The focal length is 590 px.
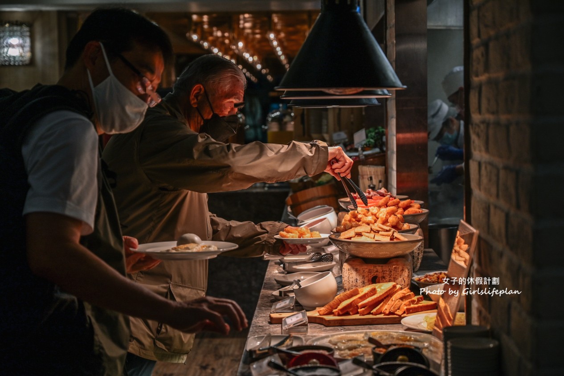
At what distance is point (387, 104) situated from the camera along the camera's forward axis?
4.32 metres

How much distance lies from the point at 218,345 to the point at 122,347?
4045mm

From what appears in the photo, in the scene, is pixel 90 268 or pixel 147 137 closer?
pixel 90 268

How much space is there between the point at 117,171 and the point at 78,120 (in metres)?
1.17

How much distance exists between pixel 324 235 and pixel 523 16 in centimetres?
183

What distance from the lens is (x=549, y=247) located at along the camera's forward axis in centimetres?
125

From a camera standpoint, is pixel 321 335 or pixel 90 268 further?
pixel 321 335

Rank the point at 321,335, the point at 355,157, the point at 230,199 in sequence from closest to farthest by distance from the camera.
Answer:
the point at 321,335, the point at 355,157, the point at 230,199

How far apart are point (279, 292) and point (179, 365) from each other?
113 inches

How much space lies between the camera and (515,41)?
1333 millimetres

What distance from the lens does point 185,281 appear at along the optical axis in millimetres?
2689

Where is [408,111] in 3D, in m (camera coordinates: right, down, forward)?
(0.84, -0.51, 3.95)

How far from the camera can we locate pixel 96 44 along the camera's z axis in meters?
1.64

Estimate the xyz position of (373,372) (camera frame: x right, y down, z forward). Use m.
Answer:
(0.24, 0.49, 1.58)

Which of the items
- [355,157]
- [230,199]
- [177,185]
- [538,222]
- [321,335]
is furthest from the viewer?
[230,199]

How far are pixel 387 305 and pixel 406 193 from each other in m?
1.86

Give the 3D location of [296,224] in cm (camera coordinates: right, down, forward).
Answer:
(10, 26, 421)

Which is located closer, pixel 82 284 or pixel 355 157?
pixel 82 284

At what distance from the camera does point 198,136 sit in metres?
2.43

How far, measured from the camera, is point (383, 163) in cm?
458

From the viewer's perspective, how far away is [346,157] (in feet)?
8.57

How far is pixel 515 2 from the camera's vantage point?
1326mm

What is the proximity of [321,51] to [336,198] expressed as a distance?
9.73ft
